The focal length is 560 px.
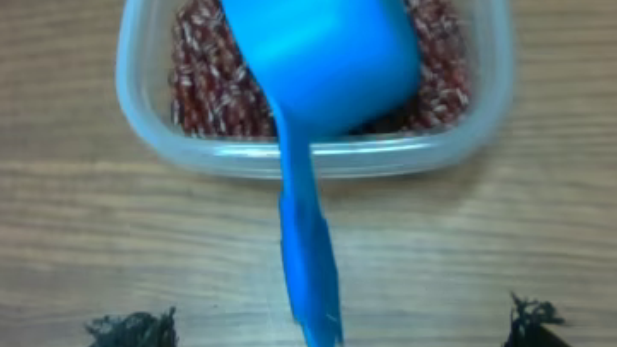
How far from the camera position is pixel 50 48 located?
0.318m

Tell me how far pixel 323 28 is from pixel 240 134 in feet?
0.243

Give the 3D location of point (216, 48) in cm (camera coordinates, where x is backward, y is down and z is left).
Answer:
(-24.8, -5.6, 4.1)

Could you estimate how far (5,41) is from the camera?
0.323 meters

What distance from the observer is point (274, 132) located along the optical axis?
23.6 centimetres

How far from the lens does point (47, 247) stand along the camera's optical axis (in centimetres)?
28.7

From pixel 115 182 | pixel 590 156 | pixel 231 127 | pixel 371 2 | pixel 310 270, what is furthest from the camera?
pixel 115 182

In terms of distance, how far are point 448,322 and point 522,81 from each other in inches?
5.04

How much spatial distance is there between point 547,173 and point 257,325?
0.519 ft

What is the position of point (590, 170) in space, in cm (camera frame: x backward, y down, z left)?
(-26.5, -0.2, -13.9)

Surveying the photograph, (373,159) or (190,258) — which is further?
(190,258)

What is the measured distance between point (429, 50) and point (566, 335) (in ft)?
0.469

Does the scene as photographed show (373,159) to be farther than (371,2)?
Yes

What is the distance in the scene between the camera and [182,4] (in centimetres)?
25.9

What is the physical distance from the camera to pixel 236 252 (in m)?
0.275

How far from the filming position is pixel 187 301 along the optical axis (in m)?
0.272

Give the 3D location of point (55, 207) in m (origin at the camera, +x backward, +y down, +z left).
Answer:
(-0.292, 0.017, 0.128)

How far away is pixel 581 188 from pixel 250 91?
166 mm

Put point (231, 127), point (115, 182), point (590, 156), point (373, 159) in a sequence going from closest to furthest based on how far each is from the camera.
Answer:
point (373, 159), point (231, 127), point (590, 156), point (115, 182)

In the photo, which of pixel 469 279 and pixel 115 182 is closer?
pixel 469 279

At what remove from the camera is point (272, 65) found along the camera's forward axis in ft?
0.616

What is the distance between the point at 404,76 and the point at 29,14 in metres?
0.242

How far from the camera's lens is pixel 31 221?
0.292m
